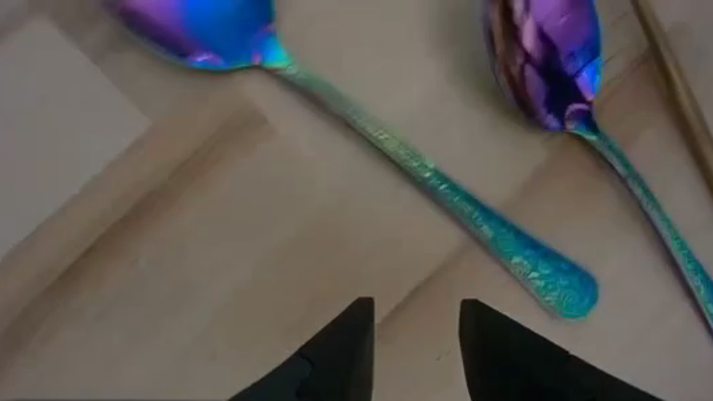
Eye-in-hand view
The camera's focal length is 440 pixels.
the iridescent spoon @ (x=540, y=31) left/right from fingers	35 mm right.
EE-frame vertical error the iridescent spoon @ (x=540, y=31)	71 mm up.
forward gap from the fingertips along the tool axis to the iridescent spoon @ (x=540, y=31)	44 mm.
